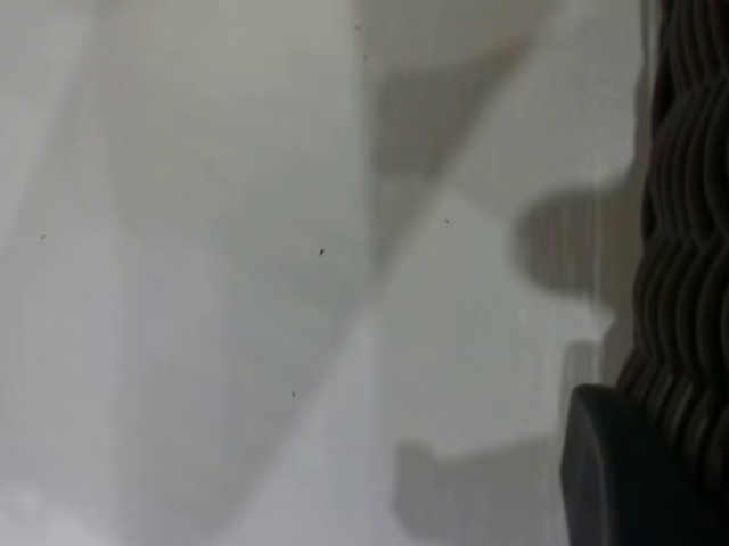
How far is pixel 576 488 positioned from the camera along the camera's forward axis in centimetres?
12.0

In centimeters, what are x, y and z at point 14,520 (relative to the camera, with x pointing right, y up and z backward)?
(-12.0, -8.0, -23.6)

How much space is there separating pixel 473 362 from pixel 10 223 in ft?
0.509

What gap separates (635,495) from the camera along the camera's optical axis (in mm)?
92

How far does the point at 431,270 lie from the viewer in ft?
0.596

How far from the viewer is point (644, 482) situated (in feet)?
0.312

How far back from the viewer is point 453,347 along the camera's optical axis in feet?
0.595

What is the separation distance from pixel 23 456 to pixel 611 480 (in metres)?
0.204

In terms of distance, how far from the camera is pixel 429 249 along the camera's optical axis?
7.13 inches

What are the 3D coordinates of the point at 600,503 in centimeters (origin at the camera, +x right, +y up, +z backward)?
(3.0, -2.9, -9.3)

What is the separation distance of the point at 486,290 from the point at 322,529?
8.4cm

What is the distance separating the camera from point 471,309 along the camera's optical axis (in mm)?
179

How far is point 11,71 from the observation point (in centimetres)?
22.2

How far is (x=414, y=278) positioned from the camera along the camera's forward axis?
18.4cm

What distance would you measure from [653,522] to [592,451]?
22 mm

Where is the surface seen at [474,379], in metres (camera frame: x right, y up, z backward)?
(0.026, -0.025, -0.180)
